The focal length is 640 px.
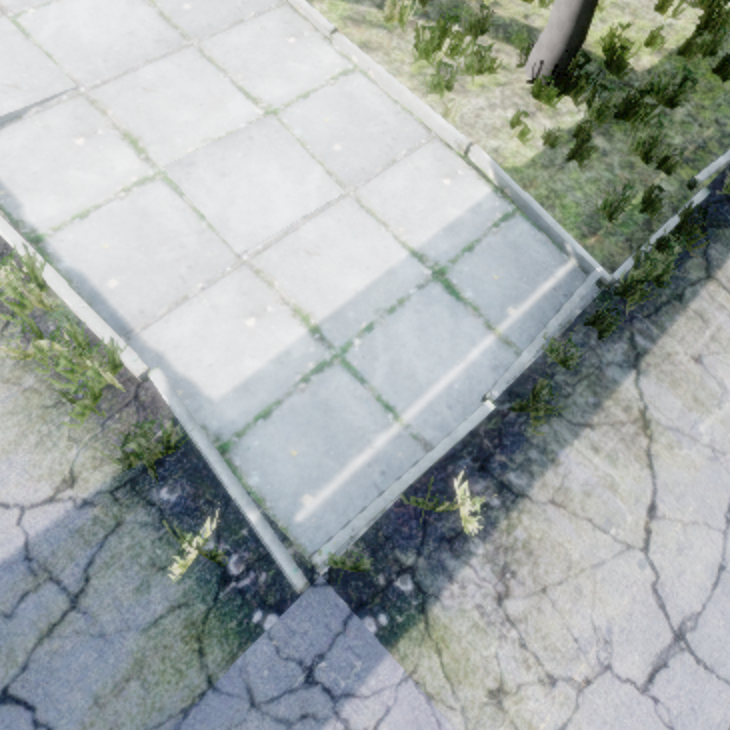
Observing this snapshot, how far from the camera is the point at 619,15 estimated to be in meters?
6.24

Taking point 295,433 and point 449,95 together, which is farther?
point 449,95

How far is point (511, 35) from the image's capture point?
5.96 metres

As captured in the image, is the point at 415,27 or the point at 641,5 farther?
the point at 641,5

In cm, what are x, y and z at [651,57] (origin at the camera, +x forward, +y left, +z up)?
(604, -302, 326)

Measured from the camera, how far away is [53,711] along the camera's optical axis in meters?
3.82

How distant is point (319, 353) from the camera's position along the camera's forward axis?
15.1 feet

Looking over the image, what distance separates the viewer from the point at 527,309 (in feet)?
15.9

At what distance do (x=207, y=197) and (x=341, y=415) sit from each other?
1.97 metres

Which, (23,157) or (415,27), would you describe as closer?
(23,157)

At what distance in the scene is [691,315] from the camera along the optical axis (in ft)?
16.2

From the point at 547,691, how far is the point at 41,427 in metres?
3.41

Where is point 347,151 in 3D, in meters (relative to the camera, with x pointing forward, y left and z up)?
(5.26, 0.14, 1.80)

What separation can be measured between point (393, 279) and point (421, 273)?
23 centimetres

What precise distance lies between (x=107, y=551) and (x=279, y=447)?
3.50 feet

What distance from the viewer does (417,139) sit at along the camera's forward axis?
5.37 metres

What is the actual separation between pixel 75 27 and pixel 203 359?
3246mm

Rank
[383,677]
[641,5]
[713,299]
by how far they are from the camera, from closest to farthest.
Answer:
1. [383,677]
2. [713,299]
3. [641,5]

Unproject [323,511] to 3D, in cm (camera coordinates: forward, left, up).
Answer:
(423, 22, -88)

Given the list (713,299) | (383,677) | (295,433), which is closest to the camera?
(383,677)

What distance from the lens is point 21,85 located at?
5.19 metres

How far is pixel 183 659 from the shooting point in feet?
12.9

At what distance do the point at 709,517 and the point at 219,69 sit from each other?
5267 mm
